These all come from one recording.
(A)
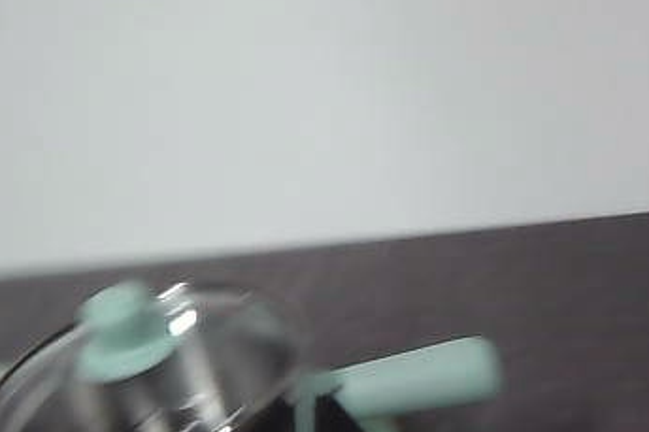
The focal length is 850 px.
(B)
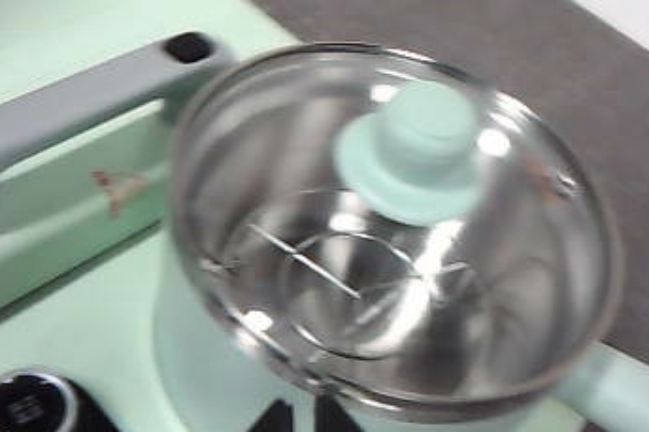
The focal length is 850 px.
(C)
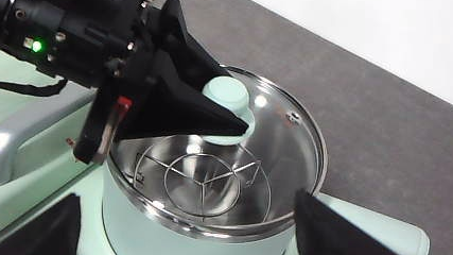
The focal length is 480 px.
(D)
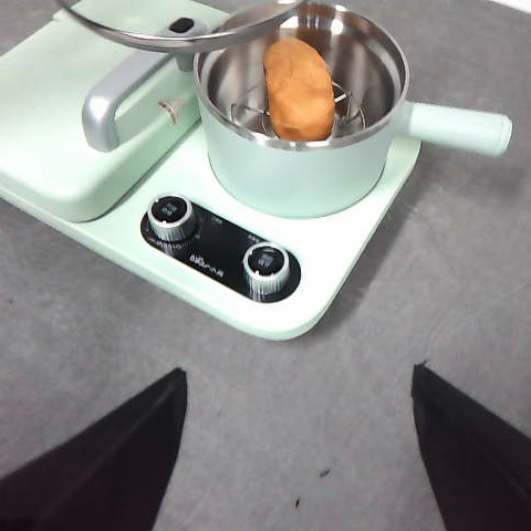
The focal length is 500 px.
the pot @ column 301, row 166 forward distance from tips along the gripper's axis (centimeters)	24.2
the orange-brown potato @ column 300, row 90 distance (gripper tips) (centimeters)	27.9
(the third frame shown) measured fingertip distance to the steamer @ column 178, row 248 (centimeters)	18.8
